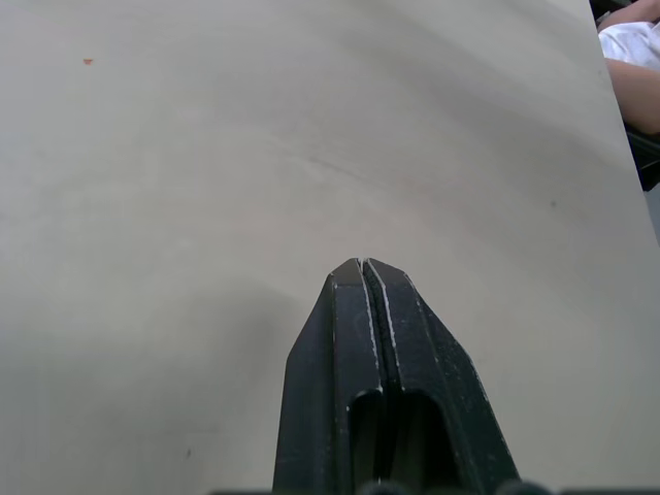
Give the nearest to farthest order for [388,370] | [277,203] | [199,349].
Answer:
[388,370] < [199,349] < [277,203]

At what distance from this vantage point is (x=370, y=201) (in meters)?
0.191

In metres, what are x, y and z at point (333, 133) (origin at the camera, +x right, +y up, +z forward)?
(0.002, 0.060, 0.214)

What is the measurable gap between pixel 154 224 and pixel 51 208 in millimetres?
36

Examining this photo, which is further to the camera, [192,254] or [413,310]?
[192,254]

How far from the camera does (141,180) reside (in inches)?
6.44

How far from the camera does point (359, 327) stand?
0.067 metres

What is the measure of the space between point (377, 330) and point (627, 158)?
33.5 cm

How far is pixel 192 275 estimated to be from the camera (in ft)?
0.474

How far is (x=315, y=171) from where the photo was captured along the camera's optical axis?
0.634ft

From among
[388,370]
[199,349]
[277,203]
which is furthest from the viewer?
[277,203]

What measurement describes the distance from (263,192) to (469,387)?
13.4 cm

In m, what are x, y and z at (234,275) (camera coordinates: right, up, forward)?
(-0.035, -0.011, 0.148)

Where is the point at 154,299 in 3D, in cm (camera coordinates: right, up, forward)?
(-5.9, -1.8, 13.6)

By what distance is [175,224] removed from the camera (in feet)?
0.510

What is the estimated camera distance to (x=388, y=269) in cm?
8.1

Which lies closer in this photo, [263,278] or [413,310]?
[413,310]

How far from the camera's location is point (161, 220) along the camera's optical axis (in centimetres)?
15.5

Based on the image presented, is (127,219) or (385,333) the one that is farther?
(127,219)

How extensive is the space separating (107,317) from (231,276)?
0.042 metres

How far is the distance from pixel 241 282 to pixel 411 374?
0.322ft

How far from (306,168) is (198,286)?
0.080m

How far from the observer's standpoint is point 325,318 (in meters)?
0.072
